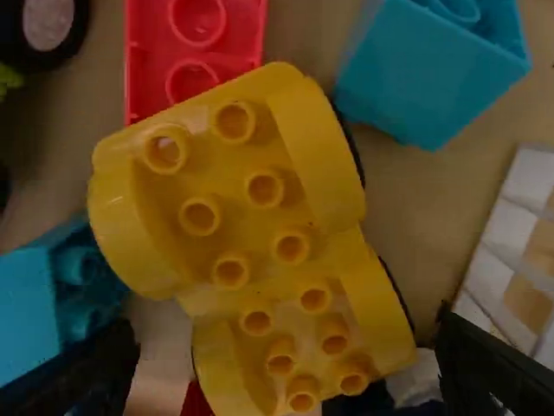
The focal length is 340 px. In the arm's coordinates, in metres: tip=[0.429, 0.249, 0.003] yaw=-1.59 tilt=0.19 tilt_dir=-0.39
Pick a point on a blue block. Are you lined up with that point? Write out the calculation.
Blue block: pixel (428, 73)
Where the gripper would land: (286, 334)
Error right in the image ≈ 0.034 m
Error up in the image ≈ 0.069 m
Image right, in the arm's axes = (cos(yaw), sin(yaw)) = (cos(-1.59), sin(-1.59)) = (-0.019, -1.000)
Image up, in the arm's axes = (-sin(yaw), cos(yaw)) = (1.000, -0.019)
Move = error right · image right + error up · image up = 0.034 · (-0.019, -1.000) + 0.069 · (1.000, -0.019) = (0.068, -0.035) m
Target = tip + move = (0.429, 0.249) + (0.068, -0.035) = (0.497, 0.214) m
Distance to move = √(0.068² + (-0.035)²) = 0.076 m
Lined up (within 0.02 m)? 0.076 ≥ 0.02, so no
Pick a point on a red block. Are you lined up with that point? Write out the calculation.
Red block: pixel (195, 44)
Where the gripper would land: (286, 334)
Error right in the image ≈ -0.020 m
Error up in the image ≈ 0.076 m
Image right, in the arm's axes = (cos(yaw), sin(yaw)) = (cos(-1.59), sin(-1.59)) = (-0.019, -1.000)
Image up, in the arm's axes = (-sin(yaw), cos(yaw)) = (1.000, -0.019)
Move = error right · image right + error up · image up = -0.020 · (-0.019, -1.000) + 0.076 · (1.000, -0.019) = (0.076, 0.019) m
Target = tip + move = (0.429, 0.249) + (0.076, 0.019) = (0.505, 0.268) m
Distance to move = √(0.076² + 0.019²) = 0.078 m
Lined up (within 0.02 m)? 0.078 ≥ 0.02, so no
